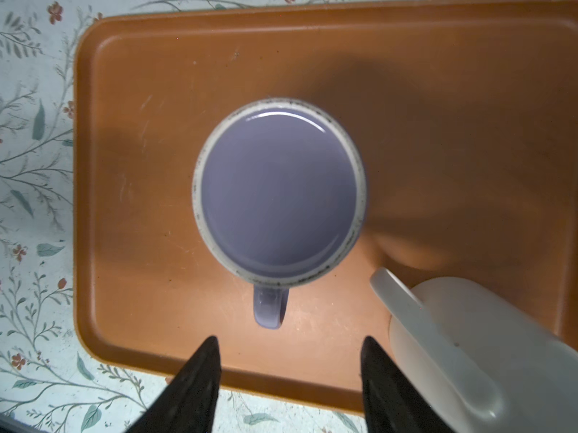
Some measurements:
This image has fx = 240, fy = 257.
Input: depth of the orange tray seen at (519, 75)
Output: 15.6 centimeters
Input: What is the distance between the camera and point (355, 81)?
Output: 17.2 centimeters
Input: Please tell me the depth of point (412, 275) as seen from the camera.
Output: 17.6 centimeters
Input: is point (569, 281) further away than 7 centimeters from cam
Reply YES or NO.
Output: YES
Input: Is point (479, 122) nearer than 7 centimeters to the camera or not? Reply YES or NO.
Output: NO
